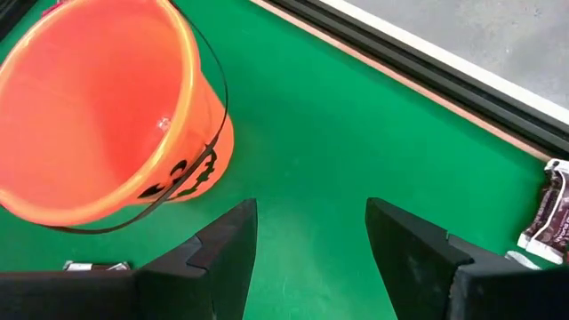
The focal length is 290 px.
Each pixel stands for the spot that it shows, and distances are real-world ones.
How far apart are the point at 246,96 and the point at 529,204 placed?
10.73 inches

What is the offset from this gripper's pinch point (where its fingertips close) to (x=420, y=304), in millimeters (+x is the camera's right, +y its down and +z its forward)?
(22, 18, -37)

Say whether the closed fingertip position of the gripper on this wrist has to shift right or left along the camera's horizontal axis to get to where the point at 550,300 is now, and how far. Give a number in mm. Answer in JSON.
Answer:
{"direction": "right", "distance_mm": 26}

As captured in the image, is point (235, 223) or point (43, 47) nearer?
point (235, 223)

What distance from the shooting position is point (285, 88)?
0.303 metres

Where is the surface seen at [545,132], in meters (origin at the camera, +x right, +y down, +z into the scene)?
(0.203, -0.022, 0.227)

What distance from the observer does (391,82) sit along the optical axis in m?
0.278

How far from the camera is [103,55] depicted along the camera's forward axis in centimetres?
23.7

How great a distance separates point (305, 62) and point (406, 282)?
0.266 m

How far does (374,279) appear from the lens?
0.239 meters

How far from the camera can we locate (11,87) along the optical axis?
0.680ft

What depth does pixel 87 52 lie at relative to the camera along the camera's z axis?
231 millimetres

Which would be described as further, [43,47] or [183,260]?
[43,47]

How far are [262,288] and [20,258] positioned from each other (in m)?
0.295

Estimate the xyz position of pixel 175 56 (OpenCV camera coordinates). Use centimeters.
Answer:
(-8.9, -8.1, 22.3)

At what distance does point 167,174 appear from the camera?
0.621ft

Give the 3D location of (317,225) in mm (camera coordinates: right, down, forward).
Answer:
(25, 58, 260)

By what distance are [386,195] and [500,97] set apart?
0.411ft

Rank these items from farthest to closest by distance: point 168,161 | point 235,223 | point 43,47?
point 43,47, point 168,161, point 235,223

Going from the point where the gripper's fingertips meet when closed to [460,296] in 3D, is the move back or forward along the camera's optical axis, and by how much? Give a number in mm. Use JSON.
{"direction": "back", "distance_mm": 52}

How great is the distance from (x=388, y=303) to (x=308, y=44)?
26.0 centimetres

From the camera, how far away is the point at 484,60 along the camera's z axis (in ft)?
0.942

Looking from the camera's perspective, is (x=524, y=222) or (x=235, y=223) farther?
(x=524, y=222)

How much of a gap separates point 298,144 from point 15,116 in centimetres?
22.2

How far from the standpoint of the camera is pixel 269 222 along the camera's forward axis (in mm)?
271

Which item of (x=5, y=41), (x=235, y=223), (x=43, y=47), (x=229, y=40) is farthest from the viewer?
(x=5, y=41)

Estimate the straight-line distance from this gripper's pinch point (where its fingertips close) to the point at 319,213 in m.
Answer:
0.157
